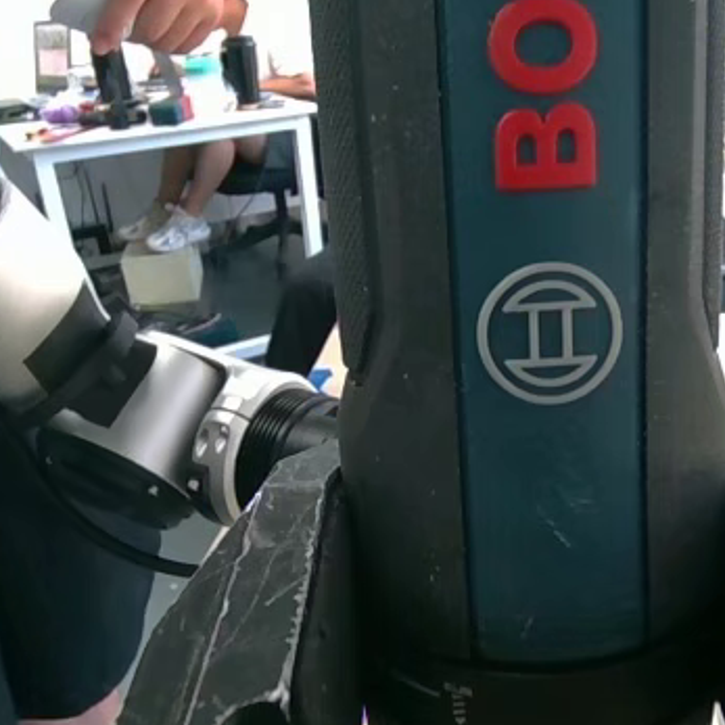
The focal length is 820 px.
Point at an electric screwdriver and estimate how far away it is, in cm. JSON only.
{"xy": [521, 295], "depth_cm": 6.6}
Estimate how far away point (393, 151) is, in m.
0.064
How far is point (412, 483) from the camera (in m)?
0.072
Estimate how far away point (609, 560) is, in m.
0.072
